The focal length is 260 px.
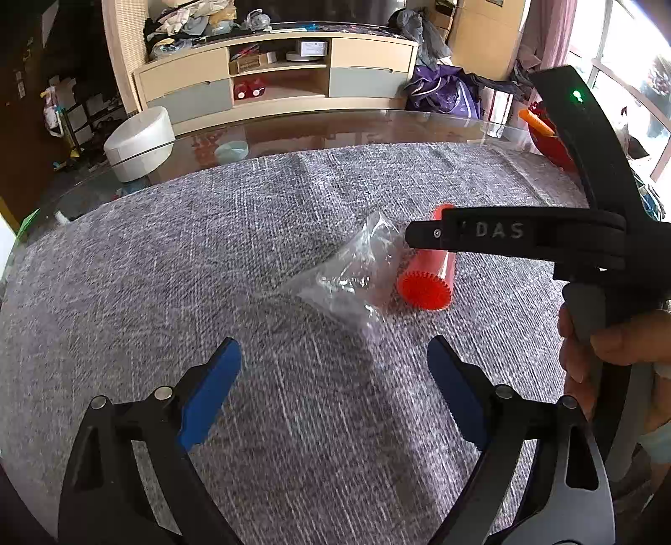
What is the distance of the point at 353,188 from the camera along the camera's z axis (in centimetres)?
23.4

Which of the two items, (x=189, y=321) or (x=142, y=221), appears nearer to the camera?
(x=189, y=321)

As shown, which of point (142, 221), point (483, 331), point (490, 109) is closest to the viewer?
point (483, 331)

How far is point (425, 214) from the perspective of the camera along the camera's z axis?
8.72 inches

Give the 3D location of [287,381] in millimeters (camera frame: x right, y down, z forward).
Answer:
(-28, 64, 138)

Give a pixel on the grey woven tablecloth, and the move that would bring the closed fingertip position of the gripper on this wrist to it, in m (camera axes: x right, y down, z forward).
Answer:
(176, 260), offset (-0.126, -0.042, 0.046)

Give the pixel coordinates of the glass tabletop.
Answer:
(319, 130)

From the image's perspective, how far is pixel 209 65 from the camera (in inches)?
32.42

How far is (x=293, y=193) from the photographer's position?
22.3 cm

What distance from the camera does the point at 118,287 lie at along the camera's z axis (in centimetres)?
15.9

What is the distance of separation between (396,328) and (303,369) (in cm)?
6.3

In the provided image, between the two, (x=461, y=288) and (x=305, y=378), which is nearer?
(x=305, y=378)

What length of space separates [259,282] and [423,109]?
149.9 cm

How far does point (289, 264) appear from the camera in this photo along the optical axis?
0.18 meters

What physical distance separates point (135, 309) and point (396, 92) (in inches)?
61.87

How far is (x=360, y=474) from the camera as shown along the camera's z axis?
0.357 ft

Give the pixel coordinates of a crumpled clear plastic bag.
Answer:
(348,273)

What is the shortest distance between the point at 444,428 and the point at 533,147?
567mm

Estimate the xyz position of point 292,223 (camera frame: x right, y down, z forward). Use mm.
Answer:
(-35, -38, 204)

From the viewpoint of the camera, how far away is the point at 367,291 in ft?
0.57
